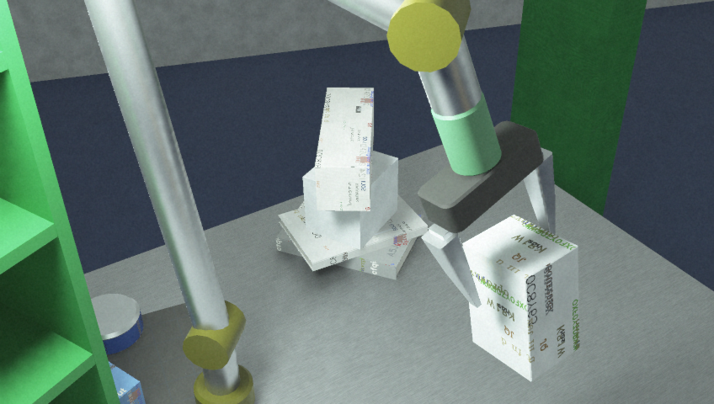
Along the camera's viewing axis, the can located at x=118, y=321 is 100.8 cm out.
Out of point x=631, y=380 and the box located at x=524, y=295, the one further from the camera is point x=631, y=380.
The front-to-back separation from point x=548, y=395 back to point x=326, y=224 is 17.5 cm.
